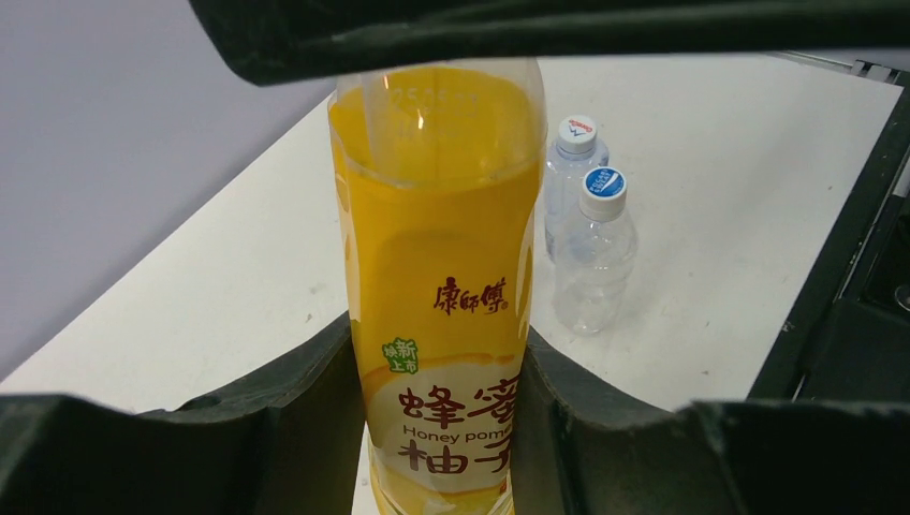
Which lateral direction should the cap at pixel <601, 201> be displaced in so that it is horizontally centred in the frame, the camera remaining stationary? left
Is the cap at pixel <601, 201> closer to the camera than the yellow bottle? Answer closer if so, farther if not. farther
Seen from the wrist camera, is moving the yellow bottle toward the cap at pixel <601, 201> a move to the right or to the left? right
